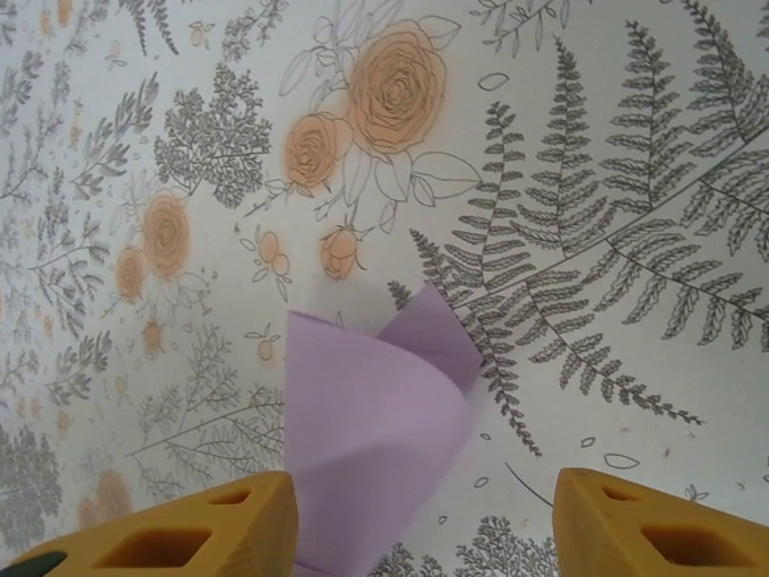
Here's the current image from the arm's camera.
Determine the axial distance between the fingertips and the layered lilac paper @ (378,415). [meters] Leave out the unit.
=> 0.065
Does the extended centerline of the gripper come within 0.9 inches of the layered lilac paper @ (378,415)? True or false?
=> false
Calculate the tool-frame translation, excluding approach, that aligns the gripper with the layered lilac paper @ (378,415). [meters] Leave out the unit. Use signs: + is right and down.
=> [-0.015, 0.032]
